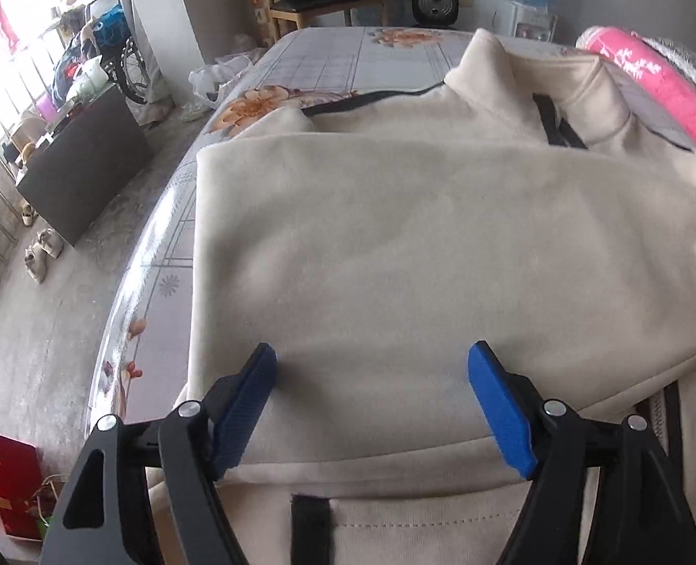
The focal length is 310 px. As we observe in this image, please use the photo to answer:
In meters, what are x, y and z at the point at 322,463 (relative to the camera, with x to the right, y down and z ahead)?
(-0.011, 0.065, 0.100)

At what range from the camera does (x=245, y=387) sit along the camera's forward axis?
8.9 centimetres

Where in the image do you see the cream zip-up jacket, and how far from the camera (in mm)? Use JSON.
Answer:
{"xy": [422, 228], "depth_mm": 141}

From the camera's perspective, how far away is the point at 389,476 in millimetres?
99

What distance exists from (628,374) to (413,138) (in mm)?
193

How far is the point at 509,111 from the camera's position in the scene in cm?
17.8

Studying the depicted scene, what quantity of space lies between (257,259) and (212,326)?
3.7 cm

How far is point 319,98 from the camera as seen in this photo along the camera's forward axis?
240 mm

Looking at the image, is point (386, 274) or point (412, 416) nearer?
point (412, 416)

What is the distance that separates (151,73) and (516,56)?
5.537 feet

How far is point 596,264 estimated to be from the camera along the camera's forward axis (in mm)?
119

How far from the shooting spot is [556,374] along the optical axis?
10.2cm

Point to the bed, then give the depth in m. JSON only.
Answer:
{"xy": [319, 66], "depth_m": 0.278}

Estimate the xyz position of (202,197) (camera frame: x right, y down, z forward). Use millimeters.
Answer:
(-86, -49, 165)

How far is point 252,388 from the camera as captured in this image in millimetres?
94

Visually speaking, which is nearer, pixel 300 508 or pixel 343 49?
pixel 300 508

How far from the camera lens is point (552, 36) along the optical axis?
96.6cm

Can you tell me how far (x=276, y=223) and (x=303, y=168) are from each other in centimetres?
3.9

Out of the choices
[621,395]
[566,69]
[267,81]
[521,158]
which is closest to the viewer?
[621,395]
